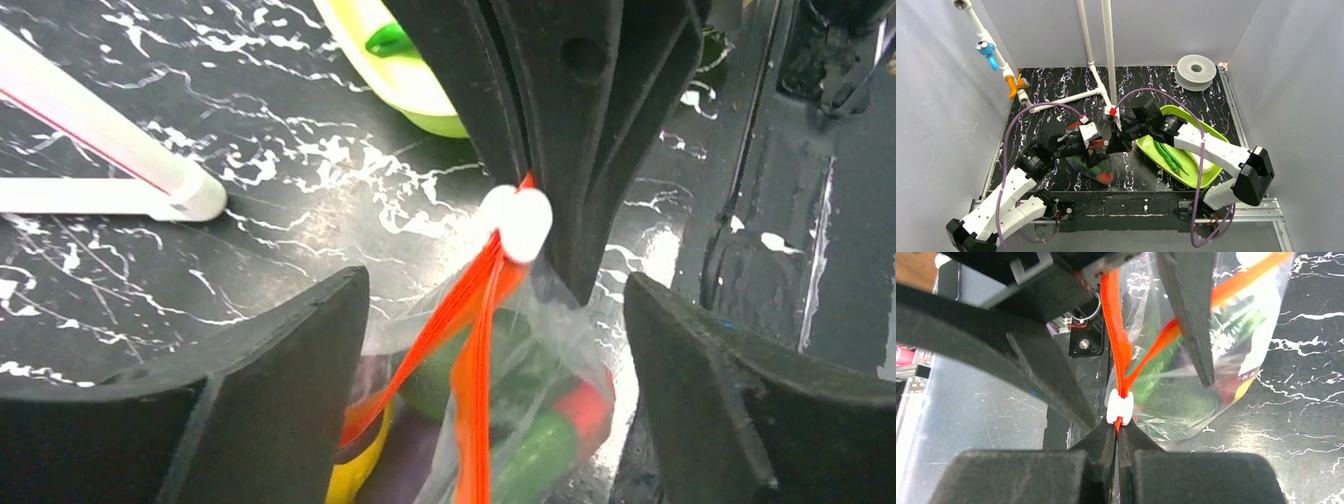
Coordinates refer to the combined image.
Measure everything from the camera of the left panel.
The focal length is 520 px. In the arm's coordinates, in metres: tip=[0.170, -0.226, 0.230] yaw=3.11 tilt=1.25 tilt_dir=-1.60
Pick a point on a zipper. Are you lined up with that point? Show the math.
Zipper: pixel (473, 317)
Spot straight below the gripper: (494, 281)
Gap right in the picture ≈ -0.003 m
Gap up in the picture ≈ -0.016 m
Picture right, in the arm's axes = (cos(yaw), sin(yaw)) = (cos(3.11), sin(3.11)) = (-1.000, 0.032)
Picture up, in the arm's axes = (-sin(yaw), cos(yaw)) = (-0.032, -1.000)
Move = gap right × picture right + gap up × picture up = -0.003 × (-1.000, 0.032) + (-0.016) × (-0.032, -1.000) = (0.004, 0.016) m
Target = tip + move = (0.170, -0.226) + (0.004, 0.016) = (0.174, -0.210) m
Length of the move = √(0.004² + 0.016²) = 0.016 m
Lined up (within 0.02 m)? 0.016 < 0.02, so yes
